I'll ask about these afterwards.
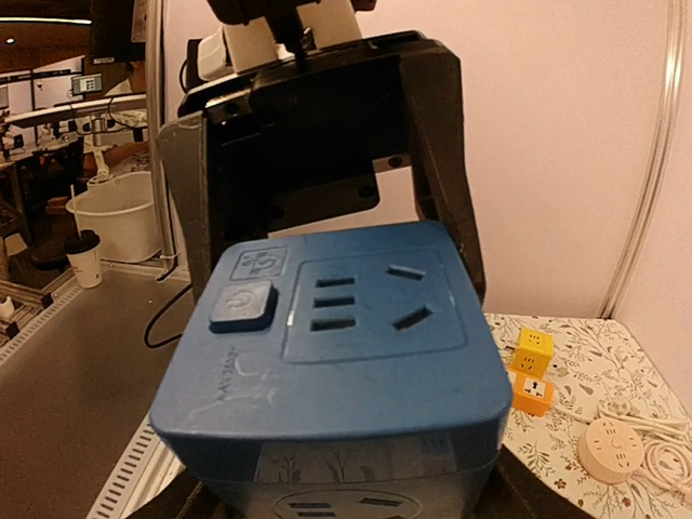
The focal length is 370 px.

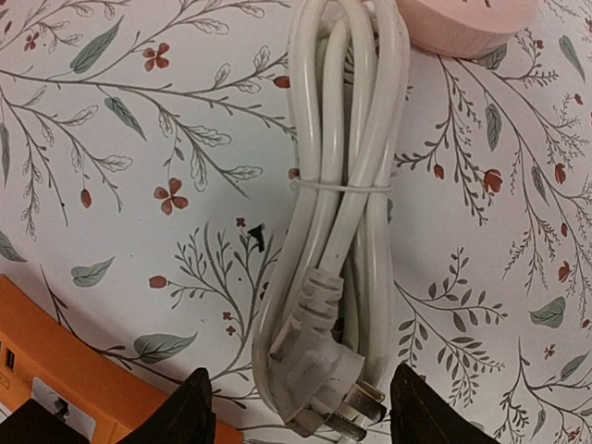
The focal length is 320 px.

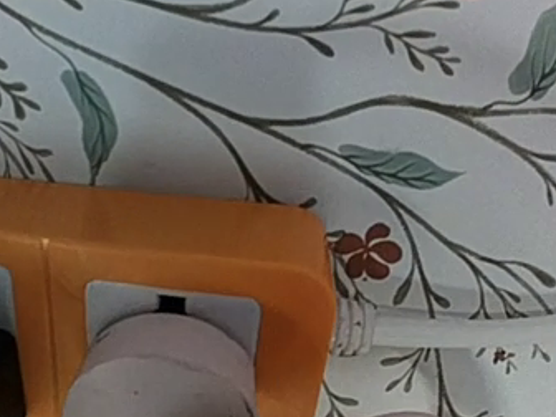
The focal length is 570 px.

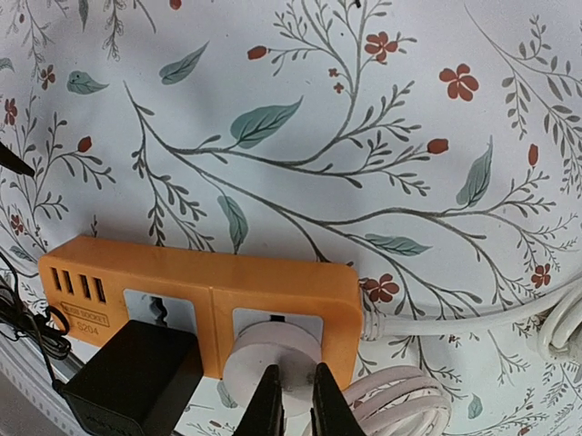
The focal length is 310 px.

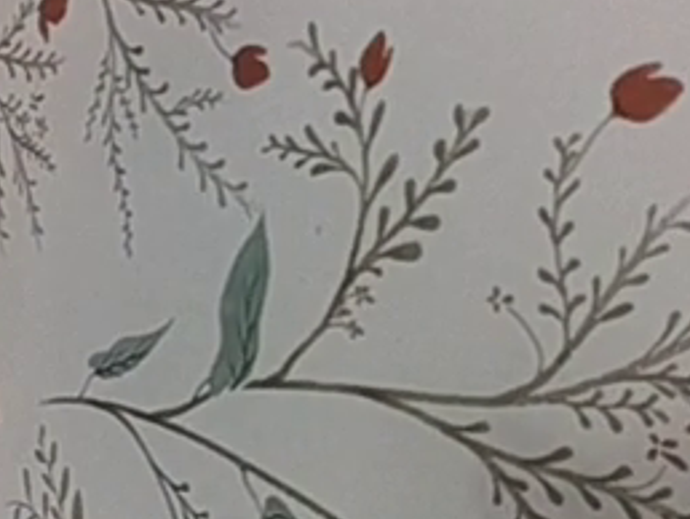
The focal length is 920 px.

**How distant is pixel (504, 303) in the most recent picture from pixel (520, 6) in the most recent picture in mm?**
approx. 37mm

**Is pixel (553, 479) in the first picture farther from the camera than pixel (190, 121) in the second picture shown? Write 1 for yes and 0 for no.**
1

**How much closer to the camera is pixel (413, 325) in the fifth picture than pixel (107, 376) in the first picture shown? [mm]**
352mm

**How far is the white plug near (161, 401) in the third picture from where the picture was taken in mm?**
approx. 90mm

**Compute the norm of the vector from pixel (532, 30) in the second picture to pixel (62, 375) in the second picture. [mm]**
approx. 292mm

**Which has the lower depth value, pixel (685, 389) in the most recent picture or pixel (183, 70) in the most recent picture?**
pixel (685, 389) in the most recent picture

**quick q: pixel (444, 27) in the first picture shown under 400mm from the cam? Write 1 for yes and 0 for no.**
0

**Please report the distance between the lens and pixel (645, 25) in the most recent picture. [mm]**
approx. 97mm

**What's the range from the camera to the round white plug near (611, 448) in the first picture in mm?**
approx. 362mm

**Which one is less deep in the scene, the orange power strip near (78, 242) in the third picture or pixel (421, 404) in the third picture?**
the orange power strip near (78, 242) in the third picture

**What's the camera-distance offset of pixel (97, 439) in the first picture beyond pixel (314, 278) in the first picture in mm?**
approx. 289mm

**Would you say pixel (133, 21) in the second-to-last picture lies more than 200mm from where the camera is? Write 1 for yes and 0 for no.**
0

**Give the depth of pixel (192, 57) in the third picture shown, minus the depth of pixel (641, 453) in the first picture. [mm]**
-224mm

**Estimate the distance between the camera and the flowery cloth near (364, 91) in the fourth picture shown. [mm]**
approx. 113mm

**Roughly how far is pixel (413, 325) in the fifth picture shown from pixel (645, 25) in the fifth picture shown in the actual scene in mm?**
approx. 47mm

